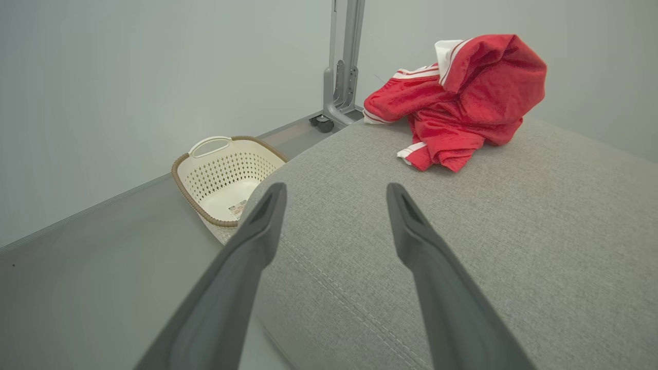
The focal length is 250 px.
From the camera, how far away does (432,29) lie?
0.68 meters

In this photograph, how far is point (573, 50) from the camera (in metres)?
0.51

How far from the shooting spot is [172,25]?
1.597ft

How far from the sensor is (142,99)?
1.659 feet

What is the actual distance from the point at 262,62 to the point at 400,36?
41.4cm

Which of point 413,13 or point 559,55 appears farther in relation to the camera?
point 413,13

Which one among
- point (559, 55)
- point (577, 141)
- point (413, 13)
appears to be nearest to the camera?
point (577, 141)

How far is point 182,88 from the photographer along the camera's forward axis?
54.9 cm

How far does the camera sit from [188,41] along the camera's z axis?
51.5 centimetres

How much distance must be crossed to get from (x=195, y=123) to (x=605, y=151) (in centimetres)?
74.7

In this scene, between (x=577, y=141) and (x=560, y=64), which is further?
(x=560, y=64)

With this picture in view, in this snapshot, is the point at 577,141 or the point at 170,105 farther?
the point at 170,105

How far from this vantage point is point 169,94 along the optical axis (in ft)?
1.77

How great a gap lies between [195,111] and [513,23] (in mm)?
770

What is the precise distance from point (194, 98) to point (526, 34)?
77.8cm

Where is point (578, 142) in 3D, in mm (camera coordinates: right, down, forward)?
(319, -44, 307)

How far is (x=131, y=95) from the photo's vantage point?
49.0 cm

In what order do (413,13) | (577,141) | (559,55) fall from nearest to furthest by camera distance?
(577,141) → (559,55) → (413,13)

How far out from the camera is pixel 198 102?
59.0 cm

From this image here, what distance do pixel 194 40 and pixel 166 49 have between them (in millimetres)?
60

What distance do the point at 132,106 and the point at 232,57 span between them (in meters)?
0.24

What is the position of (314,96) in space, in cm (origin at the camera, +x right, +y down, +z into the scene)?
(-4.8, -27.8, 86.9)

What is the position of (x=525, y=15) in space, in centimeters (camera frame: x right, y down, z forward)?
(44.0, -36.2, 53.7)
